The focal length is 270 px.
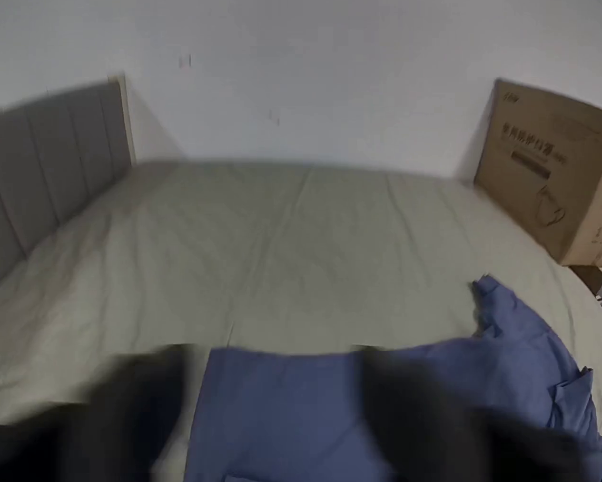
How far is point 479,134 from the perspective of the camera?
3.030 feet

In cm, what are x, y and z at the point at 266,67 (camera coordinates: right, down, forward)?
(-10.7, -59.7, 80.1)

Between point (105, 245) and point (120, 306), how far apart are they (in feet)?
0.713

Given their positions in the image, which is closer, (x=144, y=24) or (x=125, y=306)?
(x=125, y=306)

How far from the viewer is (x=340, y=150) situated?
995 mm

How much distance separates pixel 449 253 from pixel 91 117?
1.169m

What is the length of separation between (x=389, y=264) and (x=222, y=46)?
857 millimetres

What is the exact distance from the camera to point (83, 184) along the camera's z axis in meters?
0.718

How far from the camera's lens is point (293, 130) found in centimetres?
94.1

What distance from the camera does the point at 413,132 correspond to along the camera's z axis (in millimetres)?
957

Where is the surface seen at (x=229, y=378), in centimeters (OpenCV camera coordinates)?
(-8.5, 17.2, 30.1)

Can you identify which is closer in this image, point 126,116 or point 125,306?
point 125,306

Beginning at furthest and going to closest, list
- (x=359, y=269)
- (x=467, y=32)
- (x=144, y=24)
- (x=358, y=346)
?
(x=467, y=32) → (x=144, y=24) → (x=359, y=269) → (x=358, y=346)

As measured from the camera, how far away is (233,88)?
2.722 ft

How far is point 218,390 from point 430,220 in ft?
2.252

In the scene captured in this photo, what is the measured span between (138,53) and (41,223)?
0.664 meters

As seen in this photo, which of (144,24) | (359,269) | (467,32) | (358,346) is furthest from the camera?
(467,32)

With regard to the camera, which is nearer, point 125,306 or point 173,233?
point 125,306

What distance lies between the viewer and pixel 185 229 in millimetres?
585

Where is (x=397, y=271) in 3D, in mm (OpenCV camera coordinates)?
(194, 61, 524)

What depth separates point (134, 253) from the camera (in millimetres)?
493

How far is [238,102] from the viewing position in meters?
0.861
